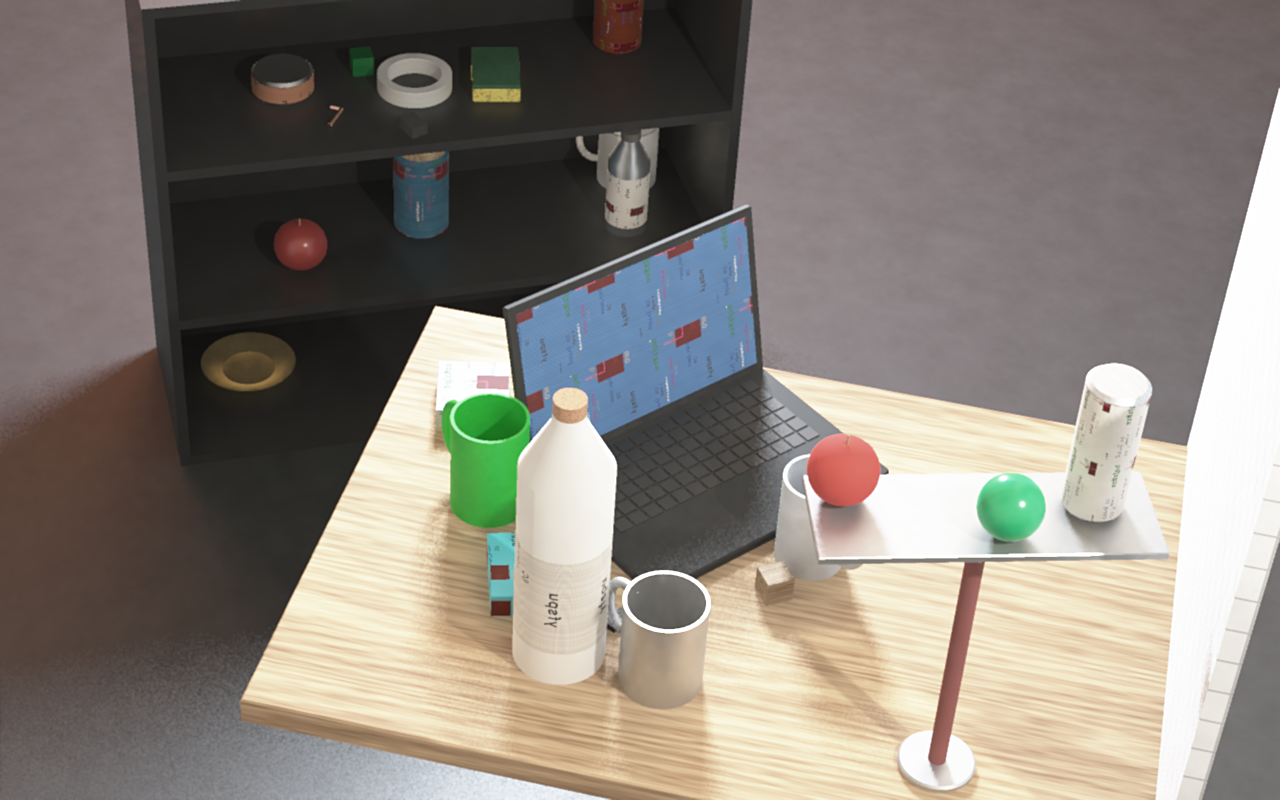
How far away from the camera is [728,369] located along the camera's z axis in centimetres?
263.5

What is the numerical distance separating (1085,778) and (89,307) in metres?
2.09

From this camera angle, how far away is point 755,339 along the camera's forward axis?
264.6 centimetres

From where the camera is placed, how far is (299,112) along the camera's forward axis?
3374mm

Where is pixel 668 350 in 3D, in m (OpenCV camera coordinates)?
(0.030, -0.052, 2.570)

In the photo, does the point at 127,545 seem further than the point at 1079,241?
No

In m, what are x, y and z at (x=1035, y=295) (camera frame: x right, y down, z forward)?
(0.641, -0.169, 4.000)

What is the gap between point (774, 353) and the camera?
12.621 ft

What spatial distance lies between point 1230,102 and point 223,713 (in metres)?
2.27

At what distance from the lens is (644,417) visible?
2.58 metres

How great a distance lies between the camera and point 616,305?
2.50m

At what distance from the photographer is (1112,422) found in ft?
6.50

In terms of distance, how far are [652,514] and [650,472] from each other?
65 mm

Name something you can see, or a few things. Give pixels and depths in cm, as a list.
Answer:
- can [1105,442]: 199.4 cm
- cube [774,583]: 238.5 cm

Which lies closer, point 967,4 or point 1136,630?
point 1136,630

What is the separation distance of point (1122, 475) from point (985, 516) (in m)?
0.12

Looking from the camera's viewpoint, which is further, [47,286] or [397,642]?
[47,286]

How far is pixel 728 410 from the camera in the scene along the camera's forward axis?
260.6 cm
